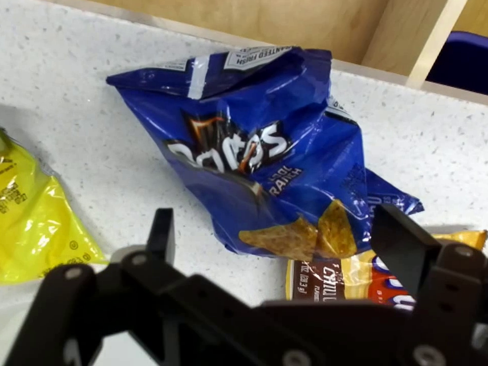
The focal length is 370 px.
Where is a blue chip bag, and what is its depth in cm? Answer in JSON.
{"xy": [255, 136], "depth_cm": 18.5}
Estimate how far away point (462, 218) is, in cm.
25.6
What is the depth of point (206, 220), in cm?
26.6
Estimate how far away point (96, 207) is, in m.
0.264
